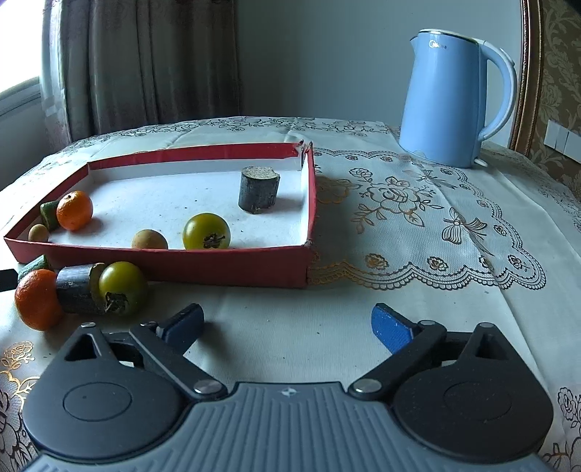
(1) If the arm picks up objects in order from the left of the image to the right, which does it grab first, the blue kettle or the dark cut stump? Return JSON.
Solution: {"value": "the dark cut stump"}
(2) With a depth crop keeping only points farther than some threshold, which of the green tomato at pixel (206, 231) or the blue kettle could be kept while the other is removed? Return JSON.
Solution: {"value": "the blue kettle"}
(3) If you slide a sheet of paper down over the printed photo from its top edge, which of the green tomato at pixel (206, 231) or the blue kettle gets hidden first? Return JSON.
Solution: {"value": "the blue kettle"}
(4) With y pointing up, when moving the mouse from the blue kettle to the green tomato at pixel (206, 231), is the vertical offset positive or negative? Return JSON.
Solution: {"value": "negative"}
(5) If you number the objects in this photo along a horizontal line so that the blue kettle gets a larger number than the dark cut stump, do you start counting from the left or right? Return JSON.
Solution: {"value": "left"}
